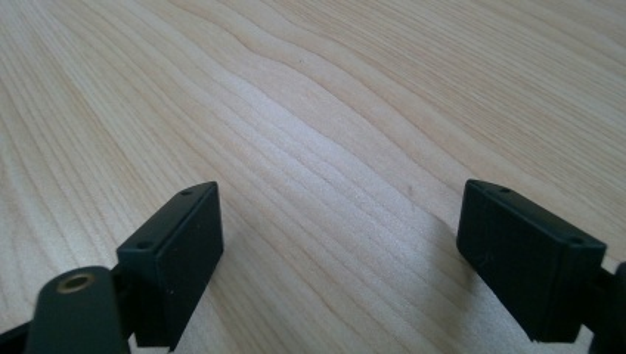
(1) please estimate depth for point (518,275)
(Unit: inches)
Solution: Approx. 2.7 in
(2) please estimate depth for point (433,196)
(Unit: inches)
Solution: Approx. 4.4 in
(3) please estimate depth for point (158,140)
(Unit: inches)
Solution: Approx. 4.9 in
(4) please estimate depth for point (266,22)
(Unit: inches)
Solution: Approx. 6.2 in
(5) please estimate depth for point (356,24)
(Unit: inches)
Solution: Approx. 6.2 in
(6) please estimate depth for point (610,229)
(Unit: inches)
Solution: Approx. 4.2 in
